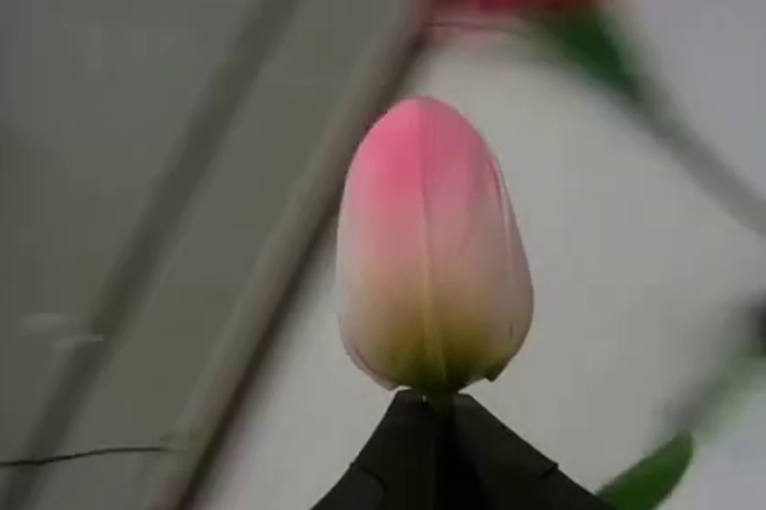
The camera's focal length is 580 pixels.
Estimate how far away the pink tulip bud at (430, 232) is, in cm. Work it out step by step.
Real size ≈ 5.4 cm
Opposite edges: (421, 96), (442, 392)
Apparent size = √((442 - 421)² + (392 - 96)²) = 297 px
Depth = focal length × real size / apparent size = 580 × 5.4 / 297 = 10.5 cm
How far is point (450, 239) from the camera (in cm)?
9.8
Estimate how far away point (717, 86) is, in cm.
41.7
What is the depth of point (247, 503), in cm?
45.2
